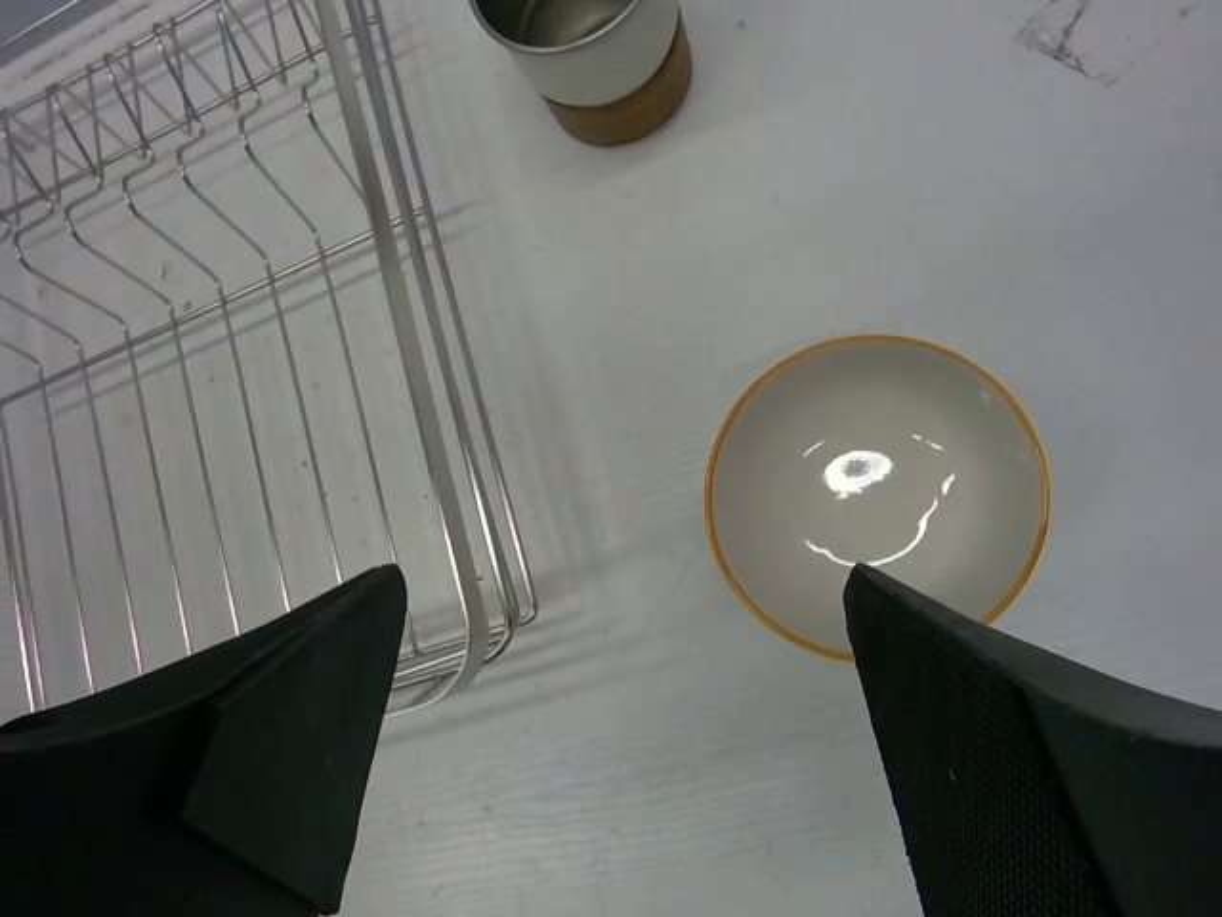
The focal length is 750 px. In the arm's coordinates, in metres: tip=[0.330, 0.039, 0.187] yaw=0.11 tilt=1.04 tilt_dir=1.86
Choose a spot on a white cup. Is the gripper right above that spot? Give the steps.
White cup: pixel (879, 488)
Where the gripper would land: (722, 565)
Offset right in the image ≈ 0.056 m
Offset up in the image ≈ 0.031 m
Image right, in the arm's axes = (cos(yaw), sin(yaw)) = (cos(0.11), sin(0.11)) = (0.994, 0.110)
Image up, in the arm's axes = (-sin(yaw), cos(yaw)) = (-0.110, 0.994)
Move = offset right × image right + offset up × image up = 0.056 × (0.994, 0.110) + 0.031 × (-0.110, 0.994) = (0.052, 0.037) m
Target = tip + move = (0.330, 0.039) + (0.052, 0.037) = (0.382, 0.076) m
Distance to move = √(0.052² + 0.037²) = 0.064 m
Lined up (within 0.02 m)? 0.064 ≥ 0.02, so no
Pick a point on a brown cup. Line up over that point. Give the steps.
Brown cup: pixel (583, 58)
Where the gripper would land: (722, 565)
Offset right in the image ≈ -0.044 m
Offset up in the image ≈ 0.185 m
Image right, in the arm's axes = (cos(yaw), sin(yaw)) = (cos(0.11), sin(0.11)) = (0.994, 0.110)
Image up, in the arm's axes = (-sin(yaw), cos(yaw)) = (-0.110, 0.994)
Move = offset right × image right + offset up × image up = -0.044 × (0.994, 0.110) + 0.185 × (-0.110, 0.994) = (-0.064, 0.179) m
Target = tip + move = (0.330, 0.039) + (-0.064, 0.179) = (0.266, 0.218) m
Distance to move = √((-0.064)² + 0.179²) = 0.190 m
Already lined up (within 0.02 m)? 0.190 ≥ 0.02, so no
